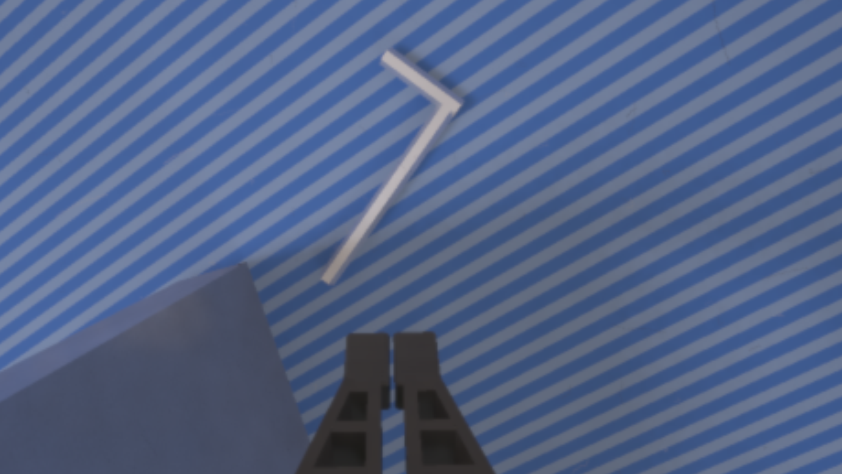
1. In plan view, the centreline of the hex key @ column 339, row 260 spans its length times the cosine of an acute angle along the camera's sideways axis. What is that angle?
54°
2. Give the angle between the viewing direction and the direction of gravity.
12°
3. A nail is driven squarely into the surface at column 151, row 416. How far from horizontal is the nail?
0°
